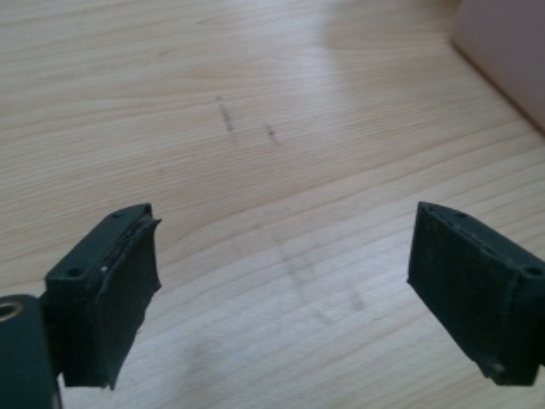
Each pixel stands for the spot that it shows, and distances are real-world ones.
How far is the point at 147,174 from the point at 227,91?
7.5cm

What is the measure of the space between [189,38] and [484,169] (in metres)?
0.200

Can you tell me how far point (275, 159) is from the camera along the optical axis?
0.649ft

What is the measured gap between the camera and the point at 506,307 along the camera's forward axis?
0.237 ft

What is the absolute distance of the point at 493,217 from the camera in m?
0.187

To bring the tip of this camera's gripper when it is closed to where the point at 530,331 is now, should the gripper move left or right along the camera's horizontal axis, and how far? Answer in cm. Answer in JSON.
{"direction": "right", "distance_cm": 4.7}

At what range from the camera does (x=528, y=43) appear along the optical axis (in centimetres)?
21.3

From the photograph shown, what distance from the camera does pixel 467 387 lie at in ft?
0.473

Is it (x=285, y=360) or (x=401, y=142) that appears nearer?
(x=285, y=360)

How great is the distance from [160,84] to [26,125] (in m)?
0.081

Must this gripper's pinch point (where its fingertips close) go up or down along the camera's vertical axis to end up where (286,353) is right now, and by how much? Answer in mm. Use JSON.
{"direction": "down", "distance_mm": 51}

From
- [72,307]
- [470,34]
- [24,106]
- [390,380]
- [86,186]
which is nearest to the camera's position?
[72,307]

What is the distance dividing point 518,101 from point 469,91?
0.088 feet

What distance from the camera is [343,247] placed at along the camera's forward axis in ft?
0.564

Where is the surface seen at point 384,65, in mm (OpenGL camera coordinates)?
(72, 91, -246)

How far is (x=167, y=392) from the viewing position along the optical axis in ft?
0.442

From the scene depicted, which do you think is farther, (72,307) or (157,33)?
(157,33)

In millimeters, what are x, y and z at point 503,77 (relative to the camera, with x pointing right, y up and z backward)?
(138, 76, -232)

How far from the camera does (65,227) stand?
6.62 inches

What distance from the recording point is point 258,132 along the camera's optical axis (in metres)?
0.208

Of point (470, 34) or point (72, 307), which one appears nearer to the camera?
point (72, 307)

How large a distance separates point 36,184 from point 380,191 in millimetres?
175

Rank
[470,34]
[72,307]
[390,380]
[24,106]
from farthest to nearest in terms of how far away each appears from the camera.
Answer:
[470,34] → [24,106] → [390,380] → [72,307]

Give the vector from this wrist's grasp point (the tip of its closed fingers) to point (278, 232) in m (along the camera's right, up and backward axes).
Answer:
(0.001, -0.006, -0.060)

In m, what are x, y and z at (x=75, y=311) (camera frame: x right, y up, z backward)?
(-0.035, -0.019, -0.063)

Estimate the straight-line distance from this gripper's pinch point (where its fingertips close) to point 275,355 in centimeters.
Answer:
6.0

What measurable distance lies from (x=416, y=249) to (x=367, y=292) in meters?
0.063
